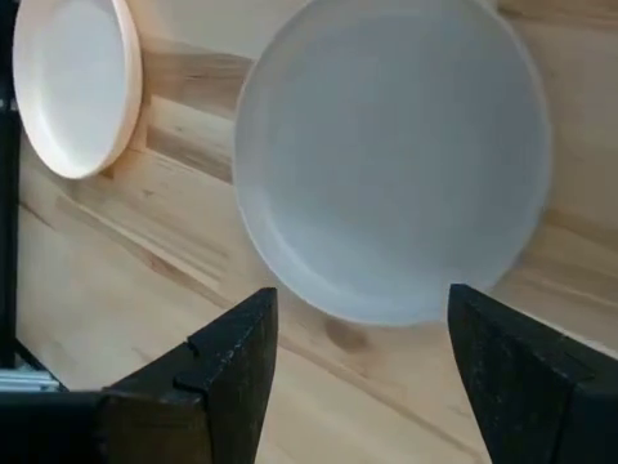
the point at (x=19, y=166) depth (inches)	19.5
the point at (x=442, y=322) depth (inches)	9.3
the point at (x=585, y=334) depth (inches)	7.7
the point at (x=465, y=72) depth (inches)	8.3
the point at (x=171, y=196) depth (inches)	13.8
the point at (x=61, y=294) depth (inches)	19.0
